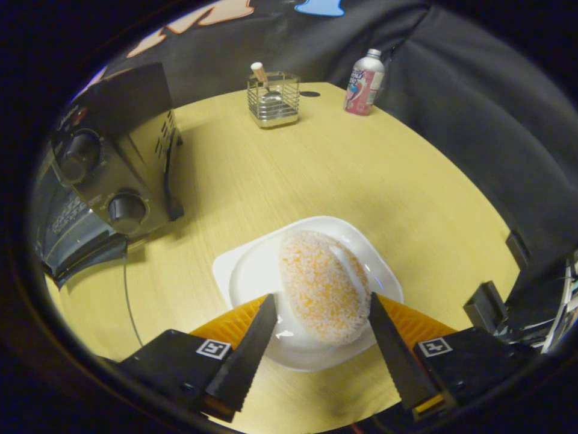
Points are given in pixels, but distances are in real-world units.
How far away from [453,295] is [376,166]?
0.220 meters

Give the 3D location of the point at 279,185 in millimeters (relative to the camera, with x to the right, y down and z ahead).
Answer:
(-11, -41, 221)

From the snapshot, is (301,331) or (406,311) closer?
(406,311)

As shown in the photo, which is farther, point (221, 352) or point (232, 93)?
point (232, 93)

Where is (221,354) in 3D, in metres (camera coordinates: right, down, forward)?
(-0.033, 0.066, 0.061)

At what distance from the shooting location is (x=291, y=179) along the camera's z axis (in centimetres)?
22.7

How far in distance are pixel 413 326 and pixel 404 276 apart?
9.8cm

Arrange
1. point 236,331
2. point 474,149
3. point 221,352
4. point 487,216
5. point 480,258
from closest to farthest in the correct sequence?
point 221,352
point 236,331
point 480,258
point 487,216
point 474,149

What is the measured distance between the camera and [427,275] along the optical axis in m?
0.162

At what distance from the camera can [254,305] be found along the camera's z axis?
12.5cm

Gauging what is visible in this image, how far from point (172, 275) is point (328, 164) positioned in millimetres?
232

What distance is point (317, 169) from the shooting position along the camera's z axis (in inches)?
9.38

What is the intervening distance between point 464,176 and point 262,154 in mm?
381

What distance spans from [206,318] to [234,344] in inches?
3.22

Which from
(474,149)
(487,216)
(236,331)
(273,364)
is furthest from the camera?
(474,149)

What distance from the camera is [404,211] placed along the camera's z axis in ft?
0.685

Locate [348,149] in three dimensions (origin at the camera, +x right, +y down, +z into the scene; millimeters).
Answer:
(85, -116, 268)

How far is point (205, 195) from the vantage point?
21.2cm

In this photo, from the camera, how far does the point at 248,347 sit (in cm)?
7.9

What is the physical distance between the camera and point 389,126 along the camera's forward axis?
1.100ft

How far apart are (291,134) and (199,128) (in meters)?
0.178

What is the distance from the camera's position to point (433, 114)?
413mm

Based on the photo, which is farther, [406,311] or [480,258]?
[480,258]
